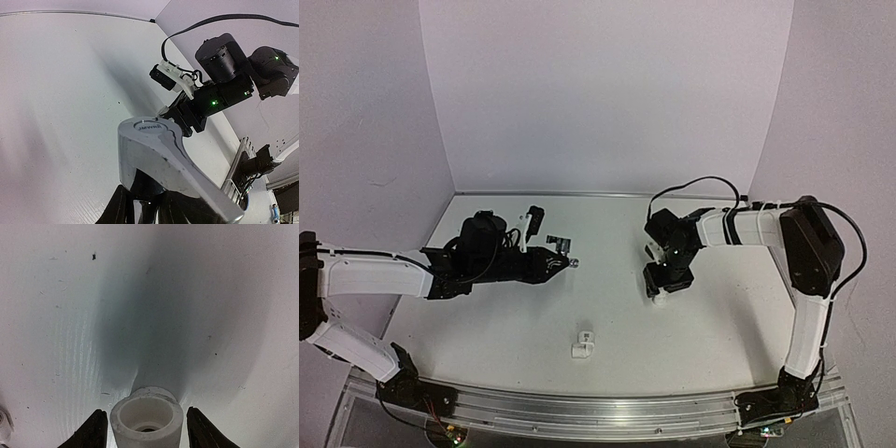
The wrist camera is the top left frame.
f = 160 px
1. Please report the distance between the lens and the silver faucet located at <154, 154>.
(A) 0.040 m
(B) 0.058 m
(B) 0.058 m
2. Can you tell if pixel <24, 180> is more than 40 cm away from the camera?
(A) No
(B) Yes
(A) No
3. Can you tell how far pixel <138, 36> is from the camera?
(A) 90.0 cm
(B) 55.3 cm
(B) 55.3 cm
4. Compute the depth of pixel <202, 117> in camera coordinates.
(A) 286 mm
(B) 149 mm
(A) 286 mm
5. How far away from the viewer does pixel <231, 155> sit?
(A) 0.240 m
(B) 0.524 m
(B) 0.524 m
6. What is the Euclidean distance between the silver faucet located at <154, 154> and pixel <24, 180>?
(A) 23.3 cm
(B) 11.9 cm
(A) 23.3 cm
